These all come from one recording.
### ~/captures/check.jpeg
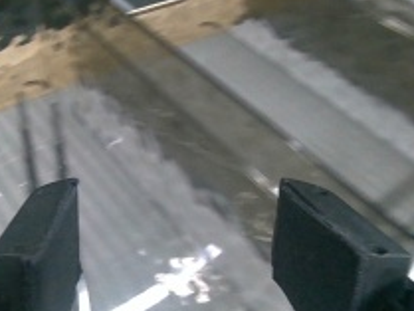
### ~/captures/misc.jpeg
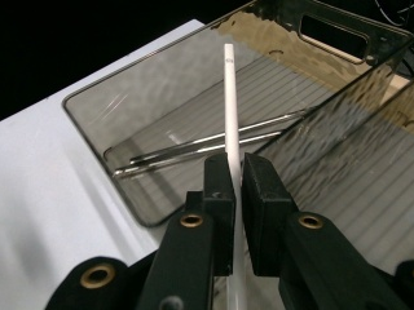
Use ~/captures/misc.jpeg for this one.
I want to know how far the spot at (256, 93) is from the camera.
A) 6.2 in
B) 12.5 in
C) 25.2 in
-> B
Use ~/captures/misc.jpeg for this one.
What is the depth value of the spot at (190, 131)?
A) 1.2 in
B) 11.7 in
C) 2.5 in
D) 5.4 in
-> B
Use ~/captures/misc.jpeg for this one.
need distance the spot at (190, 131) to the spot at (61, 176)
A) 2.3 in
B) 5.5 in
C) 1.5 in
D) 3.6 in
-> B
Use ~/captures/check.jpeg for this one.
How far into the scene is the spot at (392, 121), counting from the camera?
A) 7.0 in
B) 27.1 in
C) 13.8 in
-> C
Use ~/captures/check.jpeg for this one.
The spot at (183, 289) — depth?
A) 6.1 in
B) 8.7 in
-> B
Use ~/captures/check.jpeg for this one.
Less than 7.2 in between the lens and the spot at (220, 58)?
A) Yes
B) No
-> B
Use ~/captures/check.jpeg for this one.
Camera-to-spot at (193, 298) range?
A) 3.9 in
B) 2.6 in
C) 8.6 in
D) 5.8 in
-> C
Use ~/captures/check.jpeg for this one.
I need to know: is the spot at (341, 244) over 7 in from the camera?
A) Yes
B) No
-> B
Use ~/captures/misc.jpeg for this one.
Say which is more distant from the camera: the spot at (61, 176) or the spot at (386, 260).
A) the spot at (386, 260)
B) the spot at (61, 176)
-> B
